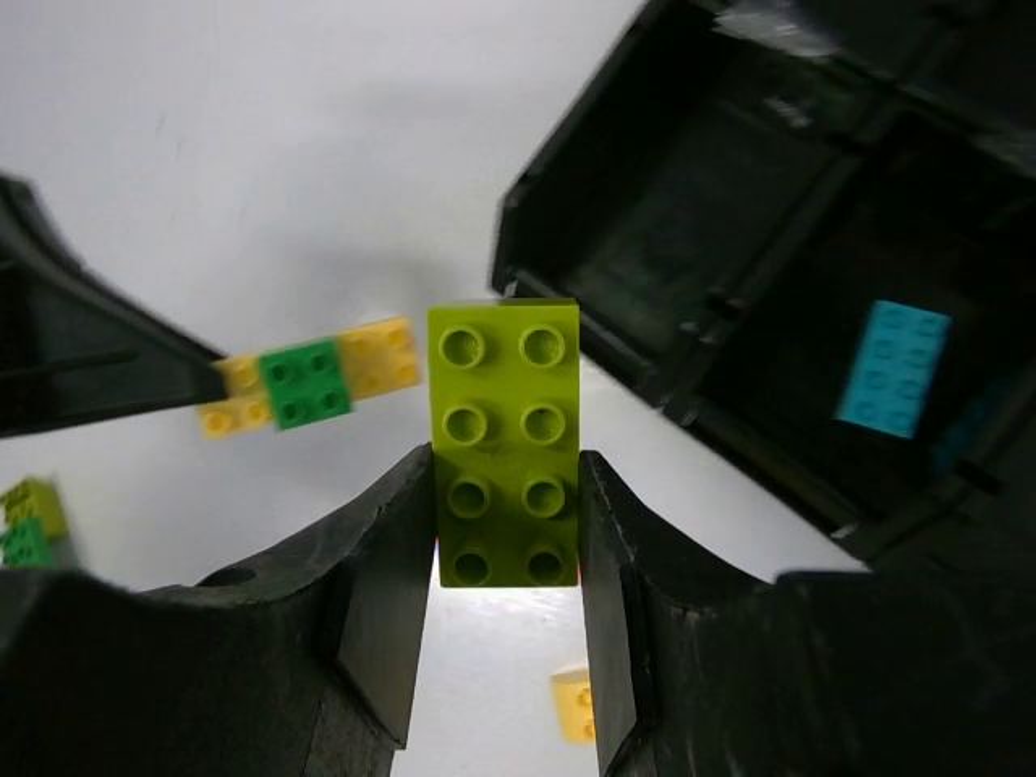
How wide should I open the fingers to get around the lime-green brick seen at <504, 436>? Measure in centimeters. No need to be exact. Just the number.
3
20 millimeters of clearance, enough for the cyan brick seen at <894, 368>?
No.
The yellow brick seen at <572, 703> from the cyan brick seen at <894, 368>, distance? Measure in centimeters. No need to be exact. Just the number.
24
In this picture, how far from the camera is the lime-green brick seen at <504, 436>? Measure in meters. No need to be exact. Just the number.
0.13
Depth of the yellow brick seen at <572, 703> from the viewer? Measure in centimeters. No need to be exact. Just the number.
35
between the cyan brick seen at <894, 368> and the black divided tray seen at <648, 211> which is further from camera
black divided tray
